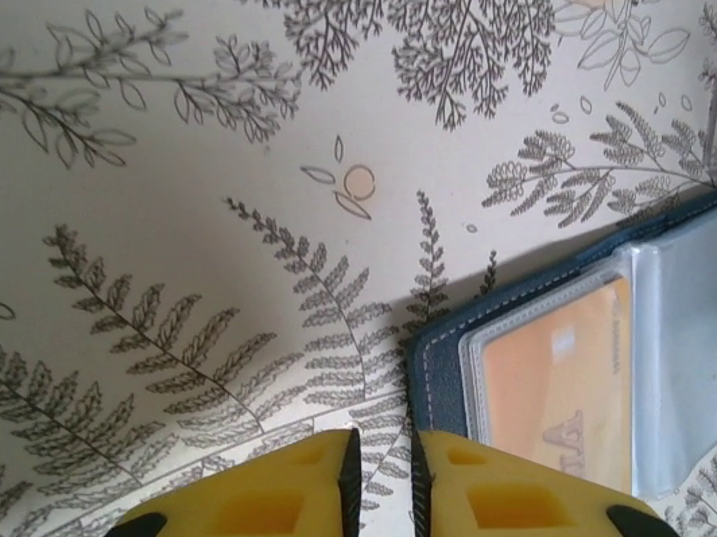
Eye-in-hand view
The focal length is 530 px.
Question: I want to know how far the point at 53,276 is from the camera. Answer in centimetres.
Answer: 8.8

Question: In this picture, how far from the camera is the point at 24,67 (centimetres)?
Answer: 8.0

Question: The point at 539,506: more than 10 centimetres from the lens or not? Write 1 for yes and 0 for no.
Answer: 0

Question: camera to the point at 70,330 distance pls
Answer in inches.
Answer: 3.6

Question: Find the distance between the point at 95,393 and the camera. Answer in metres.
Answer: 0.095

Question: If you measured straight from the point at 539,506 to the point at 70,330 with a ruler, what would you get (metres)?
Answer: 0.079

